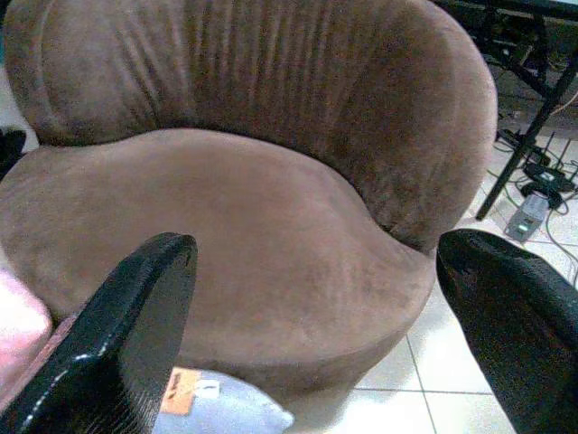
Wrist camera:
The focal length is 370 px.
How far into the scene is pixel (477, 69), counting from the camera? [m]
about 0.622 m
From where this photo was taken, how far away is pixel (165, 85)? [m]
about 0.803 m
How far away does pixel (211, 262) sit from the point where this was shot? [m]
about 0.544 m
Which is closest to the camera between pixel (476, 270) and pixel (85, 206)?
pixel (476, 270)
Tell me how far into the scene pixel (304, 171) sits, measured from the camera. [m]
about 0.791 m
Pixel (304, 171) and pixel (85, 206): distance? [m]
about 0.421 m
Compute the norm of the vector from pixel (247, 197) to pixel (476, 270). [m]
about 0.589 m
